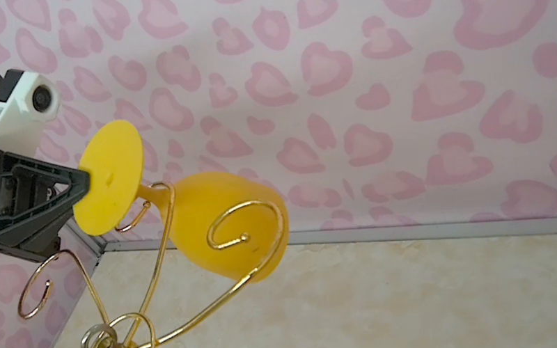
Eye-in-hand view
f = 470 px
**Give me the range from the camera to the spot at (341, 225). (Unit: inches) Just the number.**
28.5

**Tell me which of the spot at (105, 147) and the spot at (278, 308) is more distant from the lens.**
spot at (278, 308)

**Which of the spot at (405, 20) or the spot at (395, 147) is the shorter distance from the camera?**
spot at (405, 20)

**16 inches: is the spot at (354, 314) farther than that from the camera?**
yep

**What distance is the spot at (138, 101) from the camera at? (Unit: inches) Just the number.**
26.0

